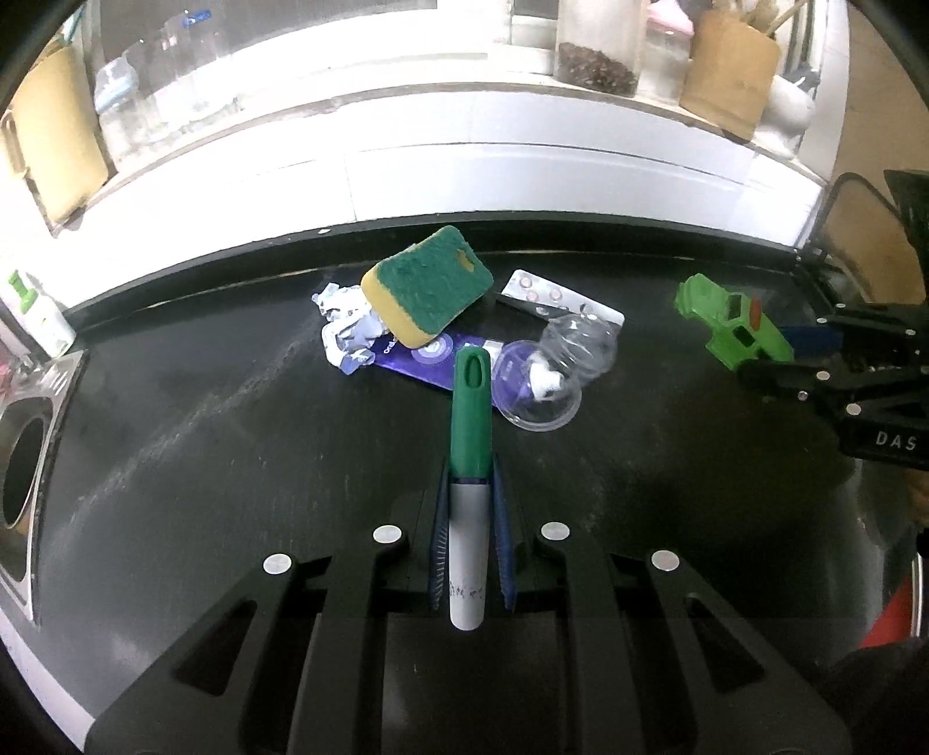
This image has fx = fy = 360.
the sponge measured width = 6 centimeters
